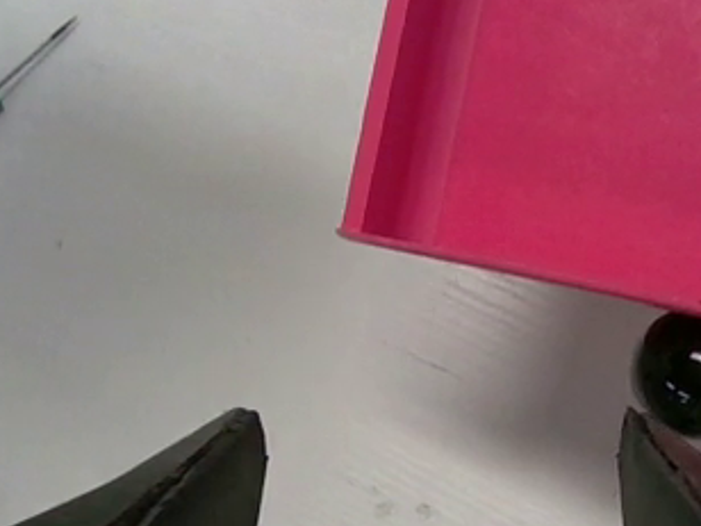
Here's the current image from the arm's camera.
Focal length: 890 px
(1) please estimate depth for the point at column 83, row 504
Measure in cm.
Solution: 10.6
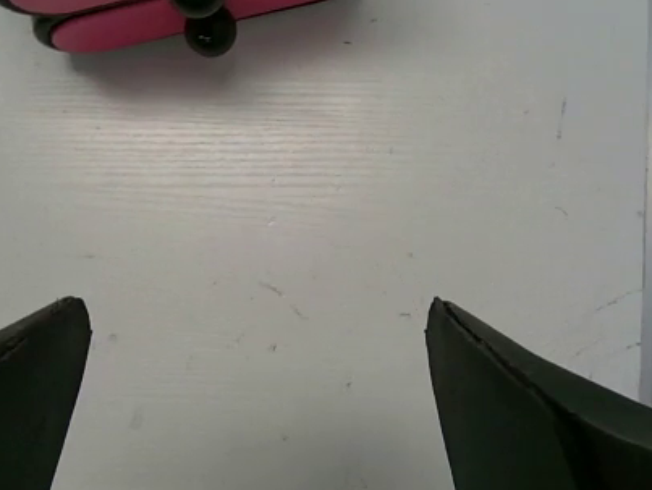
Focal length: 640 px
(2) please estimate depth for the point at column 450, row 157
Measure in cm.
Solution: 40.1
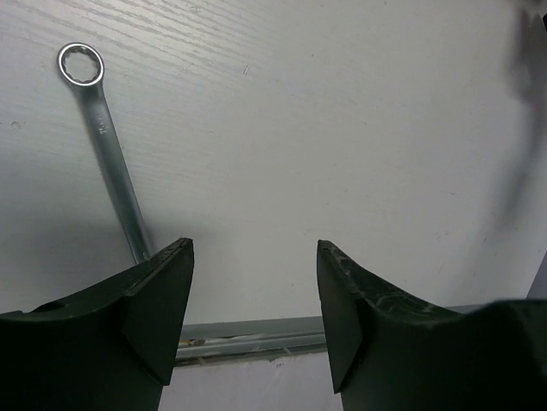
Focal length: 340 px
(3) please estimate depth for the point at column 231, row 80
Measure in cm.
Solution: 23.5
